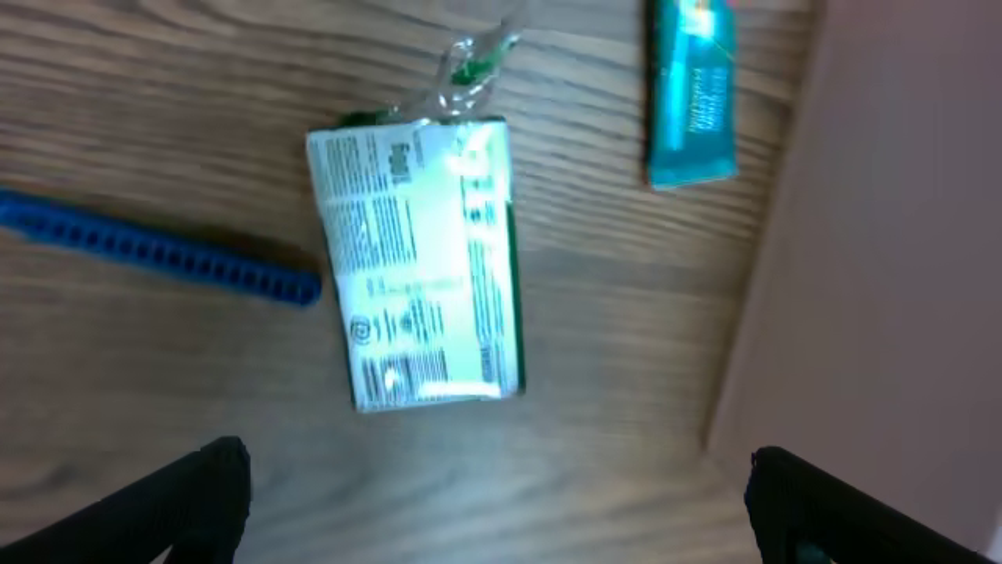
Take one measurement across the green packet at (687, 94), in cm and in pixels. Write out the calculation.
Real size: about 2.8 cm
Edge pixels: (652, 94), (733, 94)
Apparent size = 733 - 652 = 81 px
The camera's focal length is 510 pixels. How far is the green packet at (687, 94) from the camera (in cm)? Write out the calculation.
Distance from the camera = focal length * real size / apparent size = 510 * 2.8 / 81 = 17.6 cm
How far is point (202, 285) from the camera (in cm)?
16.4
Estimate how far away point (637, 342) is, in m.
0.197
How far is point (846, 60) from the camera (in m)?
0.164
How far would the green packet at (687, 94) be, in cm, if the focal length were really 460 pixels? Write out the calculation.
Distance from the camera = focal length * real size / apparent size = 460 * 2.8 / 81 = 15.9 cm
